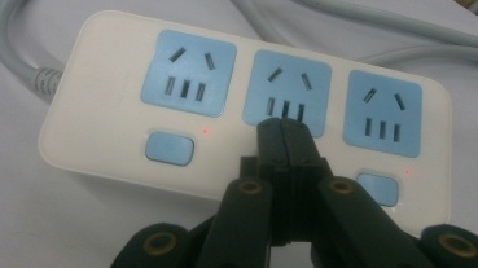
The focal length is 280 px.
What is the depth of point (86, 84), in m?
0.112
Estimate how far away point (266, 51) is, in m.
0.123
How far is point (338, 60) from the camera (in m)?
0.125
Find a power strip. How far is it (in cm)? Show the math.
Location: (171, 87)
Edges: (61, 84), (449, 163)
Apparent span = sqrt((449 - 61)^2 + (163 - 84)^2) = 396 px
Real span ≈ 16.3 cm
Distance = focal length * real span / apparent span = 280 * 16.3 / 396 = 11.5 cm
